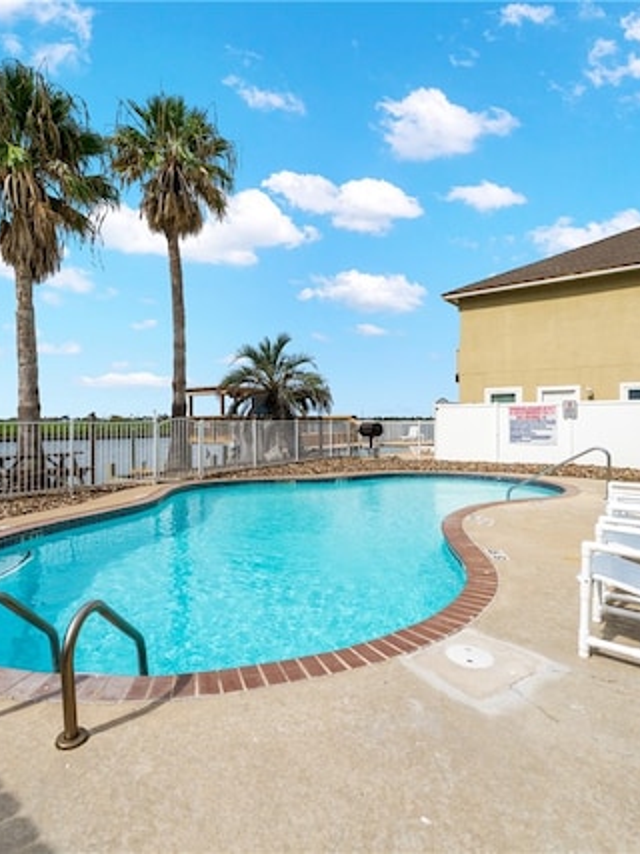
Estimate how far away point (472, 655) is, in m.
3.29
